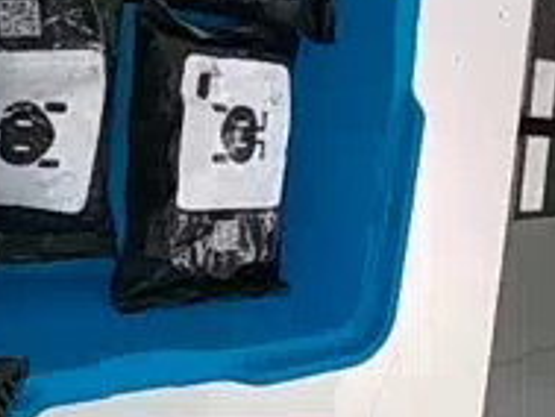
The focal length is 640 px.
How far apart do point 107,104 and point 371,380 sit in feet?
0.847

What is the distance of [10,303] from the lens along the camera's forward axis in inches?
9.84

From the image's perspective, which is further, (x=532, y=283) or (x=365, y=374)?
(x=532, y=283)

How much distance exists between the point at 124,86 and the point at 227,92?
4.6 centimetres

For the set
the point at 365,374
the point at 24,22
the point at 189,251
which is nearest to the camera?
the point at 24,22

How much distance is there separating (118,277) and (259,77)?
4.08 inches

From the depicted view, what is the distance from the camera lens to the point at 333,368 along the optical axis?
0.277 metres

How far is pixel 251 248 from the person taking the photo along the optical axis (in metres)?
0.286

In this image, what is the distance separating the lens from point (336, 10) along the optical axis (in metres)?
0.298

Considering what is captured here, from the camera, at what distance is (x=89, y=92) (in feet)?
0.722

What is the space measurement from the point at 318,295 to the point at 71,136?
141 millimetres

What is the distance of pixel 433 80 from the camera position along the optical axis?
1.284ft

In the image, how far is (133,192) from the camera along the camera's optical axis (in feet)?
0.872

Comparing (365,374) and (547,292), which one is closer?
(365,374)

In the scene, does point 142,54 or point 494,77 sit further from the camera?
point 494,77

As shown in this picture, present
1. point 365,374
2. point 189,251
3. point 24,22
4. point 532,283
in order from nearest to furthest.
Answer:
point 24,22, point 189,251, point 365,374, point 532,283

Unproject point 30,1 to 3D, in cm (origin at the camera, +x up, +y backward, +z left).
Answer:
(6.9, -20.7, 8.3)

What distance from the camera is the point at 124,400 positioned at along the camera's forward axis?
0.312 metres

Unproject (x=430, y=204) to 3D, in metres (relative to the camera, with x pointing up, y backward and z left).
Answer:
(0.003, -0.409, -0.096)

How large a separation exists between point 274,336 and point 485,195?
228mm

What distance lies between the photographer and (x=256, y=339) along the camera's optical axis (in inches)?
10.51

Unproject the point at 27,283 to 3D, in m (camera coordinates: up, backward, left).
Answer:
(-0.031, -0.266, 0.105)

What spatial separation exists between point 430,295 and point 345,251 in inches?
5.76
